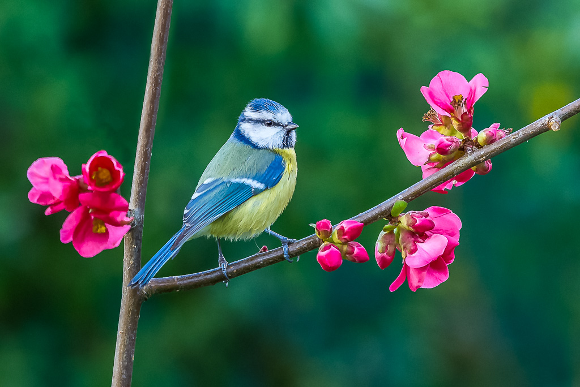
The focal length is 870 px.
From the viewpoint of this photo, the blue tit is 50 cm away.
From the viewpoint of this photo, the point at (110, 205) is 33 cm away.
From the viewpoint of this photo, the pink flower at (427, 249) is 35 cm away.
From the viewpoint of this photo, the point at (345, 242) is 35 cm away.
From the viewpoint of this photo, the point at (469, 145) is 36 cm away.
